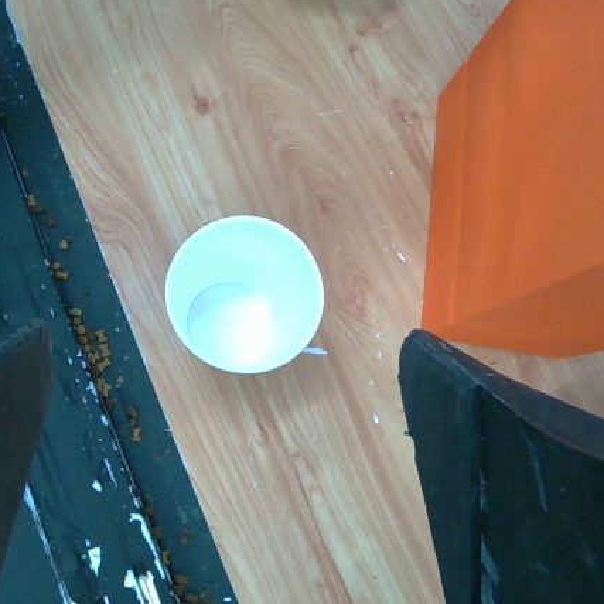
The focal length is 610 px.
(1) how far do the fingers have to go forward to get to the cup
Solution: 18.5 centimeters
